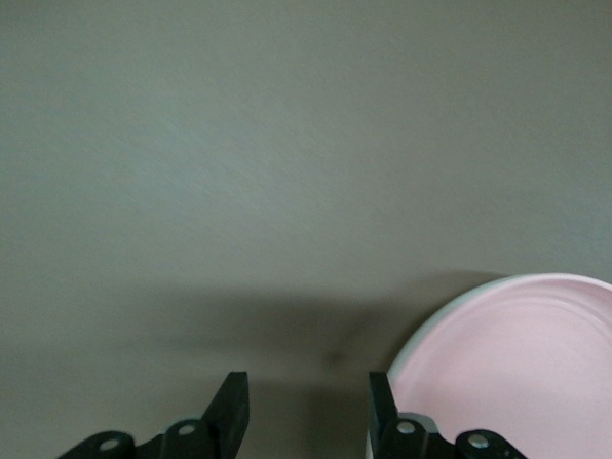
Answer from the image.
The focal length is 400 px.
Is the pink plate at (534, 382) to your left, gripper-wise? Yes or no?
no
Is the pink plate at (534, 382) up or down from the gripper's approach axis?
down
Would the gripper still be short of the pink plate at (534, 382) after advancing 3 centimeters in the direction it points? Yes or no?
yes
